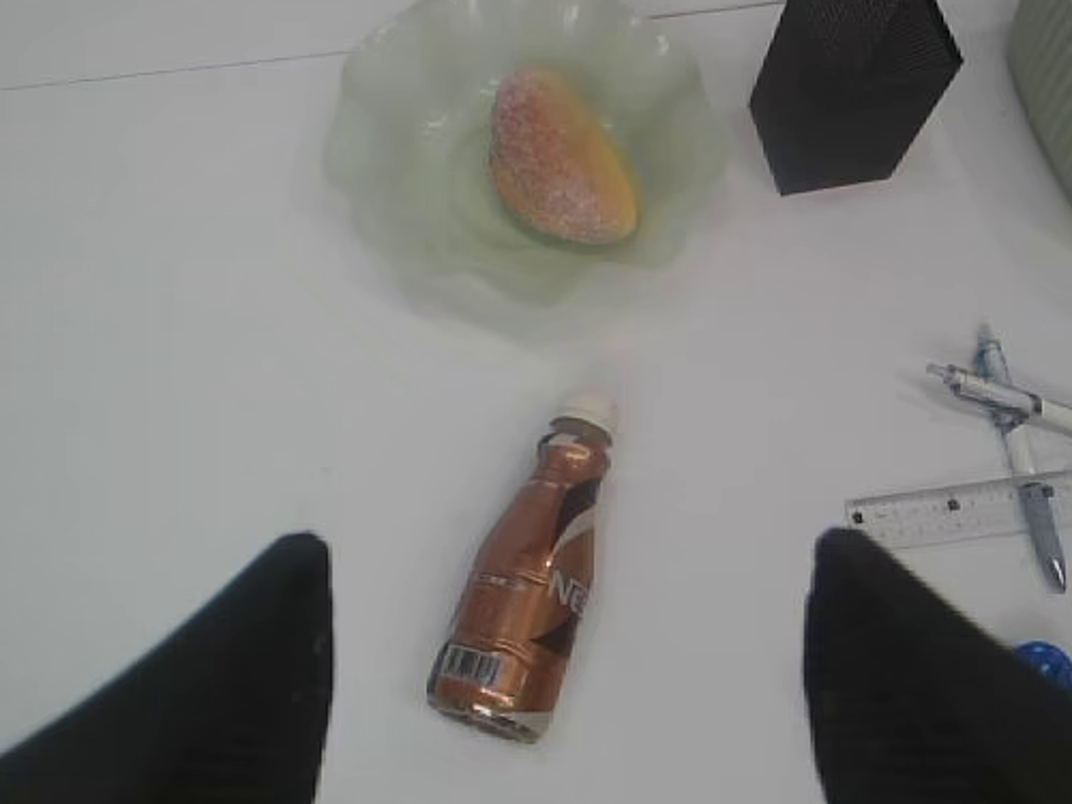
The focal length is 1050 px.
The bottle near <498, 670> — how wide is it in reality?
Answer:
The bottle near <498, 670>: about 5.3 centimetres.
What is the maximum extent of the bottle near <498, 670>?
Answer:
I'd say 16.4 centimetres.
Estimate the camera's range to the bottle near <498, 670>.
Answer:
Roughly 45.4 centimetres from the viewpoint.
